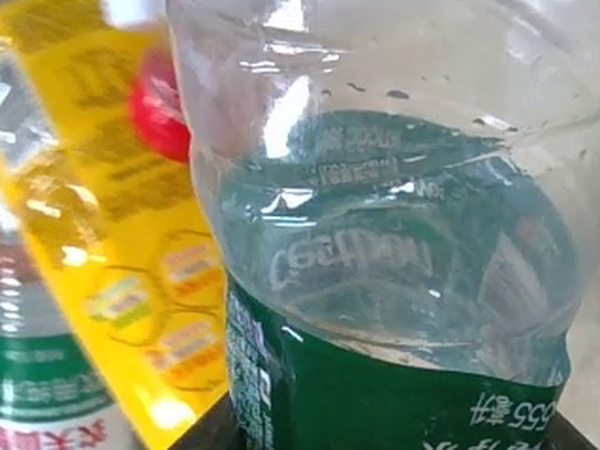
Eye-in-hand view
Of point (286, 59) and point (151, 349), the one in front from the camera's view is point (286, 59).
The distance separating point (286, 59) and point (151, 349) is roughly 13.8 cm.
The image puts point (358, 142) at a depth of 10.6 cm.
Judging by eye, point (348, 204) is 10.4 cm from the camera.
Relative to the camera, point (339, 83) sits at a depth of 11.0 cm.
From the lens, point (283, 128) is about 11.0 cm away.
